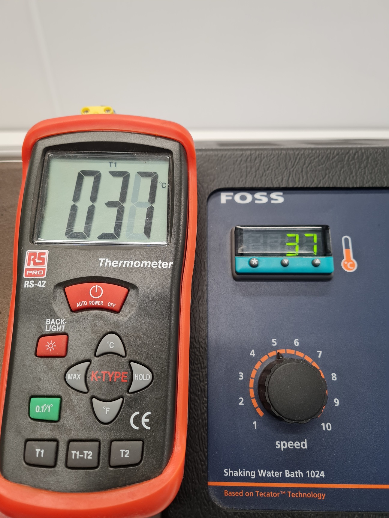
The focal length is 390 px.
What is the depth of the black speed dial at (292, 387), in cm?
17.2
